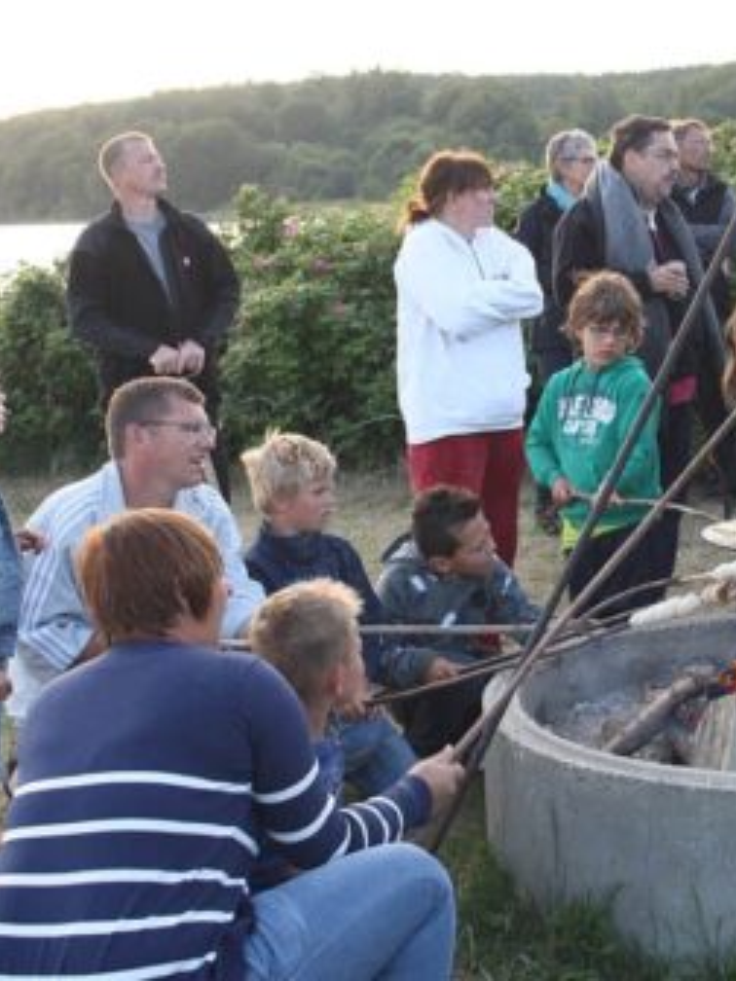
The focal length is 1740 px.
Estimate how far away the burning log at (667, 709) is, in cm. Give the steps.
Opposite edges: (613, 754), (711, 666)
Physical size: about 35.2 cm
Apparent size = sqrt((711 - 613)^2 + (754 - 666)^2) = 132 px
Distance = focal length * physical size / apparent size = 1740 * 35.2 / 132 = 464.0 cm
